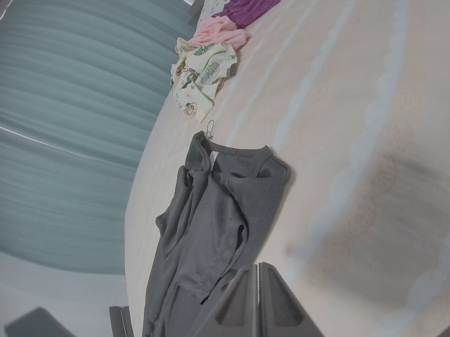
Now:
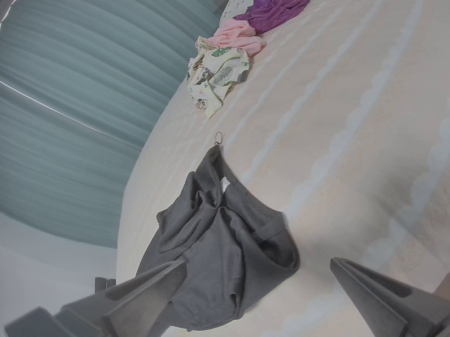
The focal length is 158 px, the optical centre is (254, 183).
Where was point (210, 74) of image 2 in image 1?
[196, 75]
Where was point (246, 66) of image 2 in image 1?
[234, 59]
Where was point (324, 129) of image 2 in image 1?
[351, 103]
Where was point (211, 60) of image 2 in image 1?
[195, 59]
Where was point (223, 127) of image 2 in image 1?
[219, 127]
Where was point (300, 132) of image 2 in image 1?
[320, 112]
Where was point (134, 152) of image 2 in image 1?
[130, 174]
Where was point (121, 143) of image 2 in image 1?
[116, 167]
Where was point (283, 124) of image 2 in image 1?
[295, 107]
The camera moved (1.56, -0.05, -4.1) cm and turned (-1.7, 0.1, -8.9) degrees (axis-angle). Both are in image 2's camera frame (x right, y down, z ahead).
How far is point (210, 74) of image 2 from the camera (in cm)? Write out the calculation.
Same point in image 1: (196, 75)
Lens distortion: too large to triangulate
Depth ≈ 32.5 cm
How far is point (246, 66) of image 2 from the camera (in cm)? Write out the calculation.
Same point in image 1: (234, 59)
Lens distortion: too large to triangulate
Depth ≈ 28.6 cm
